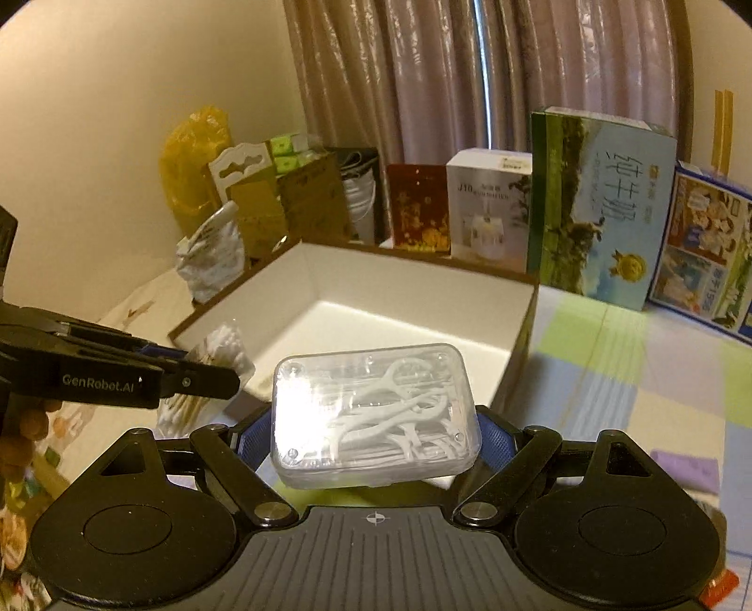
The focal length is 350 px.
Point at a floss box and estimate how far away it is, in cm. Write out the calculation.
Pixel: (376, 415)
Opposite edges: (270, 426), (475, 408)
Size in the image = sqrt((475 - 270)^2 + (426 - 408)^2) = 206 px
True size: about 7.3 cm
Distance from the camera = focal length * true size / size in the image = 350 * 7.3 / 206 = 12.4 cm
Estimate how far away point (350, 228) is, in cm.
150.5
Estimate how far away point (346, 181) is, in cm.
140.1
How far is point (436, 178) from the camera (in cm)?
53.0
